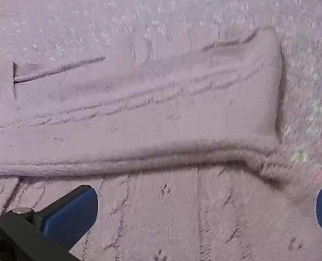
### Is the cardigan at pixel [161, 106] in front of the point at [6, 93], as seen from the camera? Yes or no?
Yes

### Quick one: depth of the point at [99, 126]?
26.2 cm

### Which one is closer up, the point at [158, 249] or the point at [24, 31]?
The point at [158, 249]

